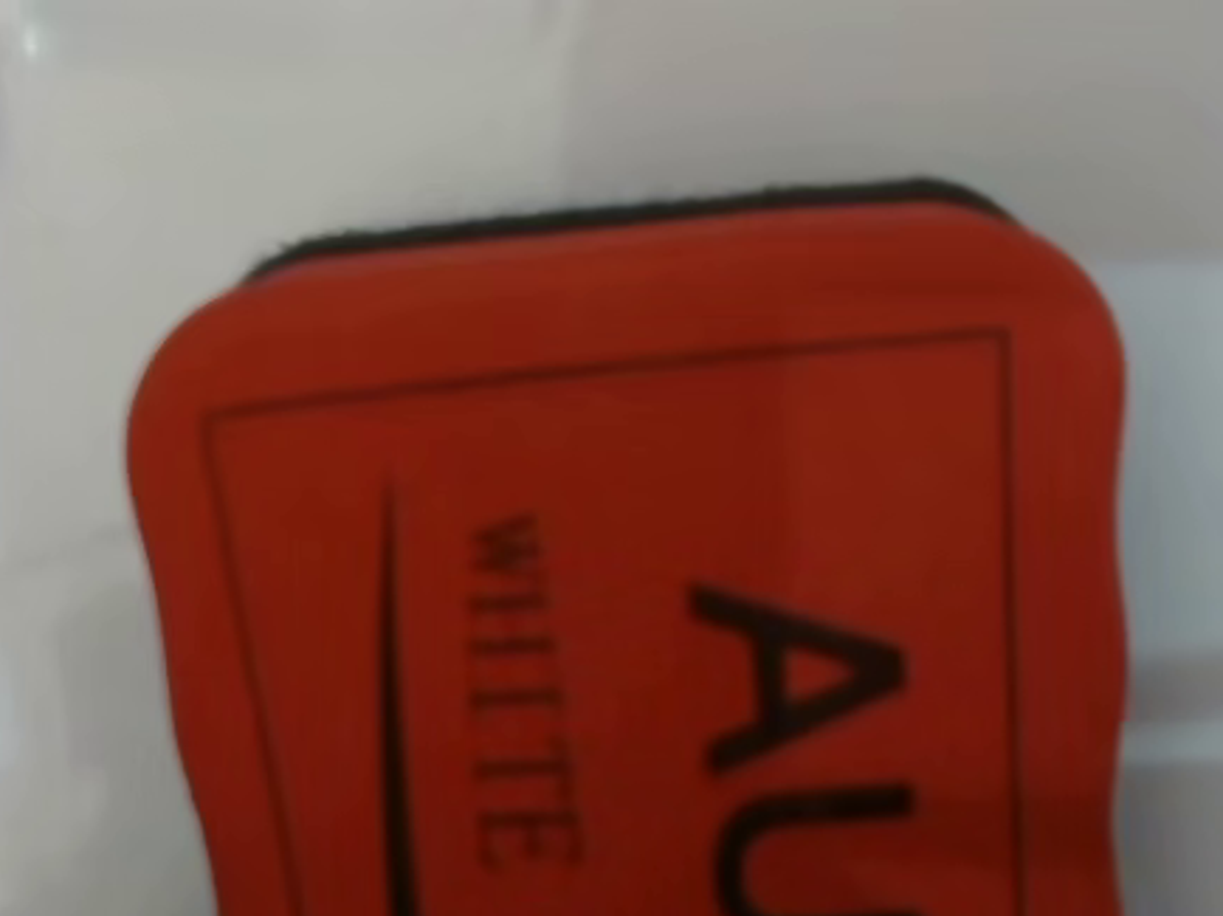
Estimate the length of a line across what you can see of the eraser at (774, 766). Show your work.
Actual size ≈ 5.8 cm
Endpoints: (184, 766), (1117, 766)
Apparent size = 1117 - 184 = 933 px
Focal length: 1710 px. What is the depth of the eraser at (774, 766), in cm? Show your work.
Depth = focal length · actual size / apparent size = 1710 · 5.8 / 933 = 10.6 cm
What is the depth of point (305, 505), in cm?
10.1
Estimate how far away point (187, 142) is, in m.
0.115
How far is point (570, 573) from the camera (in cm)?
10.2
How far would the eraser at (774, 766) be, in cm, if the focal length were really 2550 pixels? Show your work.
Depth = focal length · actual size / apparent size = 2550 · 5.8 / 933 = 15.9 cm
